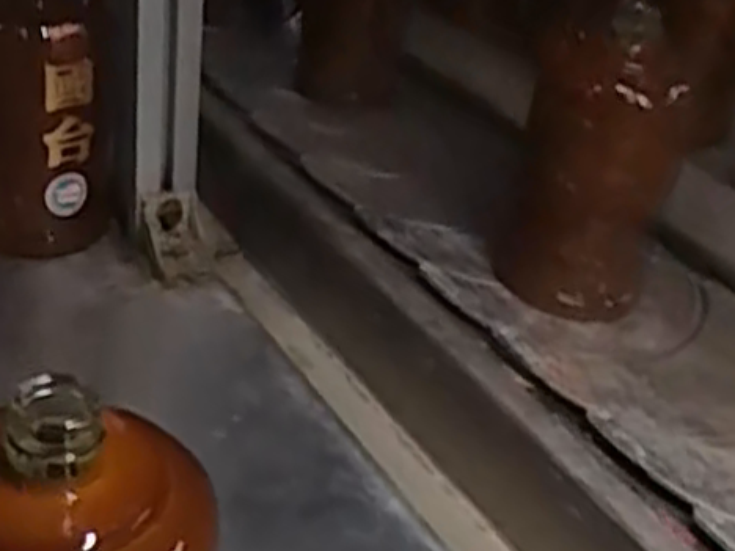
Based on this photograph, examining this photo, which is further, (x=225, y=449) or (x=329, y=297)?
(x=329, y=297)

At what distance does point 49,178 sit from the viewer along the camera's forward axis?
0.709 meters

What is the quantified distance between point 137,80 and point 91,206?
0.310 ft

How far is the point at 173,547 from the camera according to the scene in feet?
1.014

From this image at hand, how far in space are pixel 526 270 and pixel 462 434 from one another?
133 millimetres

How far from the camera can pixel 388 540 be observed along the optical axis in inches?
21.13

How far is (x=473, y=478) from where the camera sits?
2.024 ft

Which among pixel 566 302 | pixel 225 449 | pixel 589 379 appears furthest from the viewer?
pixel 566 302

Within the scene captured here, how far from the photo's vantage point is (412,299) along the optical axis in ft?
2.180

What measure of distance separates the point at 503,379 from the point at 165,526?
0.335 m

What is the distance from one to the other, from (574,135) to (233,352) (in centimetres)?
23.7

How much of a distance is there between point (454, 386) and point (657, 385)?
0.399 ft

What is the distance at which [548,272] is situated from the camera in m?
0.699

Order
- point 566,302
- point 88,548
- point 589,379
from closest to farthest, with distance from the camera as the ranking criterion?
point 88,548, point 589,379, point 566,302

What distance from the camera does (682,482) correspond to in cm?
55.9

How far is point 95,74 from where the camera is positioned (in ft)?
2.348

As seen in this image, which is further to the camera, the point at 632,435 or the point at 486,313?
the point at 486,313

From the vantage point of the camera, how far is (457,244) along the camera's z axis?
76.2 centimetres

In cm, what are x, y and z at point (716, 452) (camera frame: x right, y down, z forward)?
(18.4, 9.4, 59.0)

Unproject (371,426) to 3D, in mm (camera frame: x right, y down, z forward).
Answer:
(2, 89, 656)

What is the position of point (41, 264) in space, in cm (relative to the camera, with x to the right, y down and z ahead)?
(-21.6, -0.7, 72.7)

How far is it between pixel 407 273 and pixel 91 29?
0.256m

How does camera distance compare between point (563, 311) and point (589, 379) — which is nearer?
point (589, 379)
